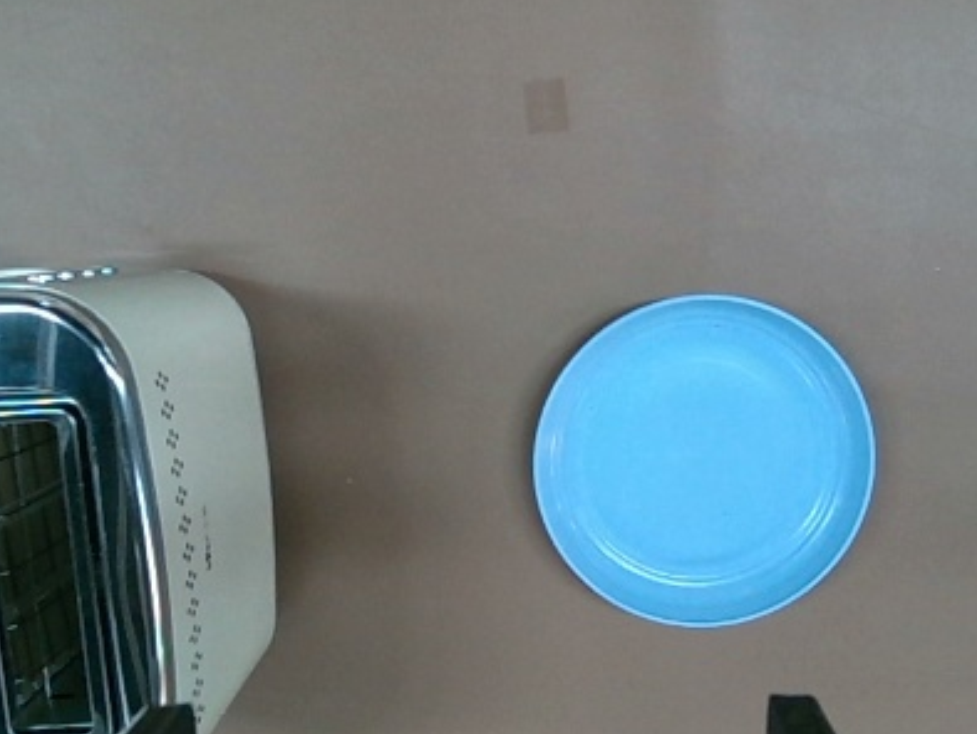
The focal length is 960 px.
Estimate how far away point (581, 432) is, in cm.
56.8
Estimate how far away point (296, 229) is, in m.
0.559
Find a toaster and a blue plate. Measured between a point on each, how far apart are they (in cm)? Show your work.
Toaster: pixel (23, 546), depth ≈ 41.7 cm
Blue plate: pixel (705, 459), depth ≈ 57.4 cm
Difference across the image ≈ 32.3 cm
Depth difference = 57.4 - 41.7 = 15.7 cm
Total distance = √(difference across the image² + depth difference²) = √(32.3² + 15.7²) = 35.9 cm
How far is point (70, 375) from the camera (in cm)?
38.7
